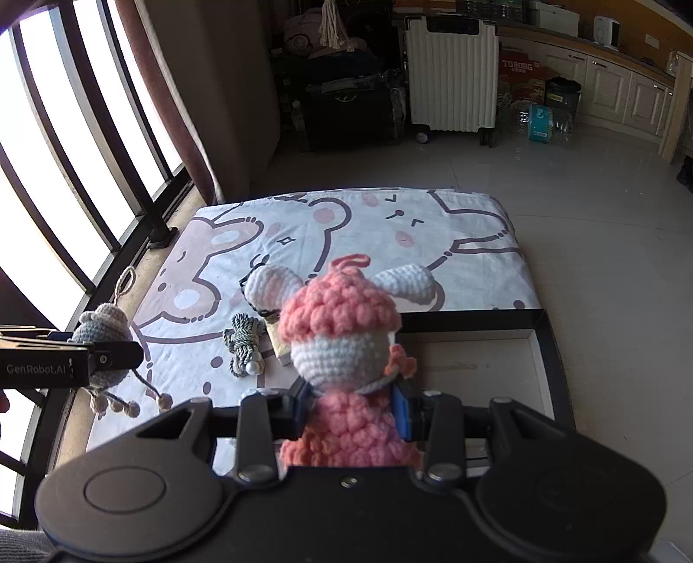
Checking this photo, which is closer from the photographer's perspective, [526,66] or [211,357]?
[211,357]

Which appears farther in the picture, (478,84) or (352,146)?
(352,146)

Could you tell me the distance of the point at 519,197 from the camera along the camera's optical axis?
0.905 metres

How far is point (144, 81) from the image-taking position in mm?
511

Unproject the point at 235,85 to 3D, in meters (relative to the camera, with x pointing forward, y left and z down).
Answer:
(0.803, 0.368, -0.679)

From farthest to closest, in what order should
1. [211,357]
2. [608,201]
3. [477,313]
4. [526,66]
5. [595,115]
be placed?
[595,115] > [526,66] > [608,201] > [211,357] > [477,313]

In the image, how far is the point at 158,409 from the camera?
1.357 feet

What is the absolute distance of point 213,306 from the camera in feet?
1.728

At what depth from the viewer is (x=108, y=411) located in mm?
421

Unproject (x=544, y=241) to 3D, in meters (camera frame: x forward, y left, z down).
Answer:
(0.772, -0.531, -0.166)

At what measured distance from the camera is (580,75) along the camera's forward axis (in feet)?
3.639

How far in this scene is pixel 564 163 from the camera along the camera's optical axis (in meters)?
1.031

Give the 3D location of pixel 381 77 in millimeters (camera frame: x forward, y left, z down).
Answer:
(1048, -115, -879)

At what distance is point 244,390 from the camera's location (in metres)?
0.419

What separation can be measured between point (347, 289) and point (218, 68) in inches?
37.13

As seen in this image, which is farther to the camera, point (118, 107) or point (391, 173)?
point (391, 173)

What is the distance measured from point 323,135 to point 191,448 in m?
1.292

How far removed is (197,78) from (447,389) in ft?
2.835

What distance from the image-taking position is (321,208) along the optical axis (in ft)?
2.138

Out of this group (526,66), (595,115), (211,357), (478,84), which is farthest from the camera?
(595,115)

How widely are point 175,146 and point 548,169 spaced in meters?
1.262

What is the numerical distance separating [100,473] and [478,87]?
1.353 meters

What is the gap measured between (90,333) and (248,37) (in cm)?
121.8
